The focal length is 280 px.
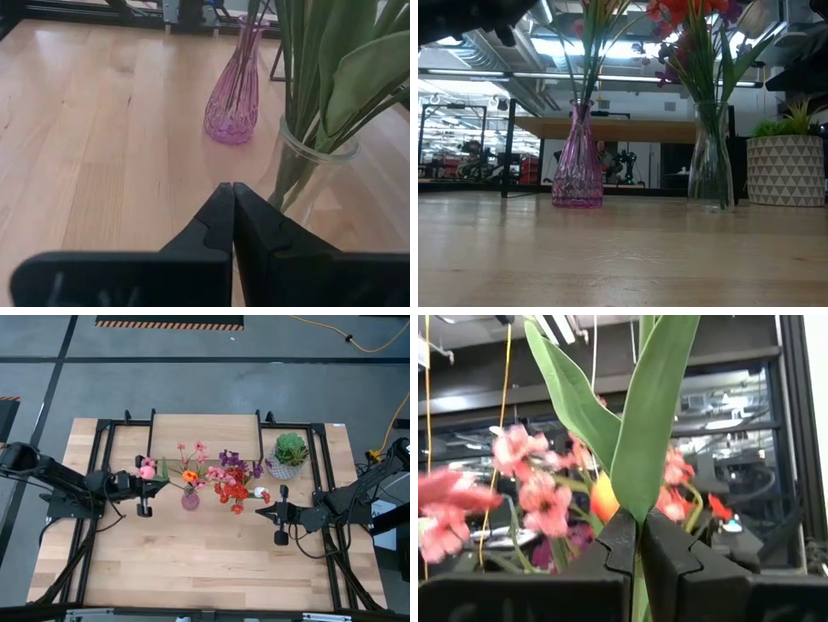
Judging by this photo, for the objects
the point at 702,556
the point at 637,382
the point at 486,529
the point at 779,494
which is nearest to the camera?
the point at 702,556

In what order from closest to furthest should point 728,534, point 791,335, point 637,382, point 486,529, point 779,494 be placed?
1. point 637,382
2. point 791,335
3. point 728,534
4. point 486,529
5. point 779,494

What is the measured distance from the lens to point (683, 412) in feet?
11.64

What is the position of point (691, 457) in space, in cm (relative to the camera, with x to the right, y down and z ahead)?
(84.1, -13.1, 349.7)

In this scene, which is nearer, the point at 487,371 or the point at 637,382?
the point at 637,382

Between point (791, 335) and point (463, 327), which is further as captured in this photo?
point (463, 327)

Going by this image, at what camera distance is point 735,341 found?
11.089 ft

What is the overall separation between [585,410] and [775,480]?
3.81 metres

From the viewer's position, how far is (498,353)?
10.754 feet

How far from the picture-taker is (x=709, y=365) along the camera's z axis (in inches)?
134.83

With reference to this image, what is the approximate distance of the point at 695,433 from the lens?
11.548 feet

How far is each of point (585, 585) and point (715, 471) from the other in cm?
362.7

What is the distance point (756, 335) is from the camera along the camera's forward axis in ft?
11.08

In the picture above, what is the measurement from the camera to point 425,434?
10.593 feet

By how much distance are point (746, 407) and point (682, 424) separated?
0.80 meters

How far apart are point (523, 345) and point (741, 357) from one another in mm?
2613

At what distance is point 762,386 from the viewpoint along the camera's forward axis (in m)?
3.51

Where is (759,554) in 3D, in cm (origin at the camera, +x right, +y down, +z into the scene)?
(30.0, 19.1, 63.2)

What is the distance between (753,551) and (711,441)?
272.9 centimetres

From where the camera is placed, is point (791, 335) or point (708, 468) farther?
point (708, 468)

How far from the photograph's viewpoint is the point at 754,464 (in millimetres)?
3477

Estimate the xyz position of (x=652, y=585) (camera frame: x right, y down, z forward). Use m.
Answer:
(0.008, 0.034, 0.081)

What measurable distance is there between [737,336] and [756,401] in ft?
2.64
